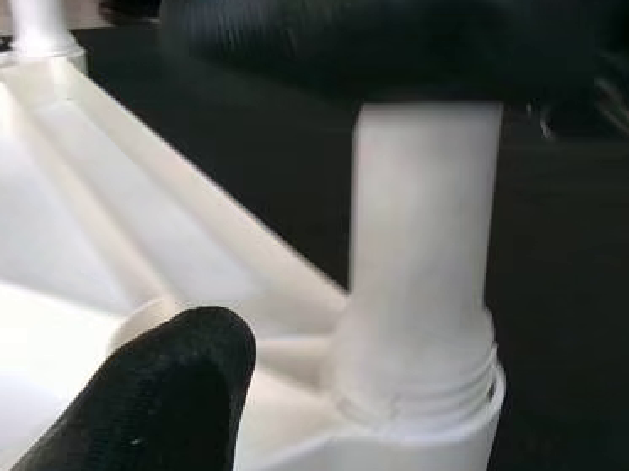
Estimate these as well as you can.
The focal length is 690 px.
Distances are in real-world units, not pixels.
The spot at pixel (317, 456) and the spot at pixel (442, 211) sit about 8.2 cm from each other.
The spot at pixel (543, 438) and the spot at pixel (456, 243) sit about 9.8 cm from each other.
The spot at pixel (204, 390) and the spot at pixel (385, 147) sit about 10.8 cm from each other.
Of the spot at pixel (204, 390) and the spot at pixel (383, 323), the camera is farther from the spot at pixel (383, 323).
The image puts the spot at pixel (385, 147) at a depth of 17.7 cm.
